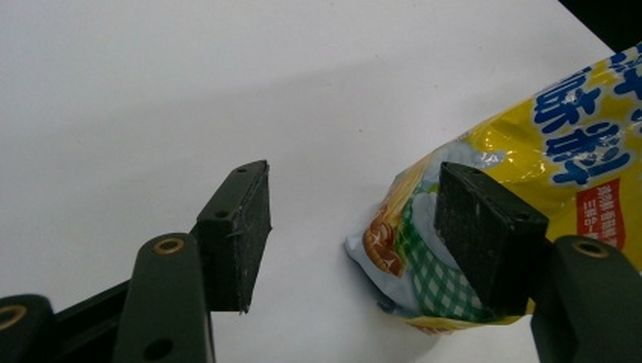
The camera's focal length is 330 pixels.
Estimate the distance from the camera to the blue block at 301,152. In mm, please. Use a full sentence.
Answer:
I don't see a blue block.
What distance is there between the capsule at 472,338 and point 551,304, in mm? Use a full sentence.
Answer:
I don't see a capsule.
How far into the scene is point 188,333, counting from the camera, in mm? Use a full sentence.
Answer:
Point 188,333 has a depth from the camera of 50mm.
Point to the pouch, then give the depth in mm.
Answer:
547,168, 118mm
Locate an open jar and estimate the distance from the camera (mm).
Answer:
There isn't an open jar in this view.
What's the depth to point 193,266, in mm? Use a full sentence.
Answer:
As far as I can tell, point 193,266 is 64mm from the camera.
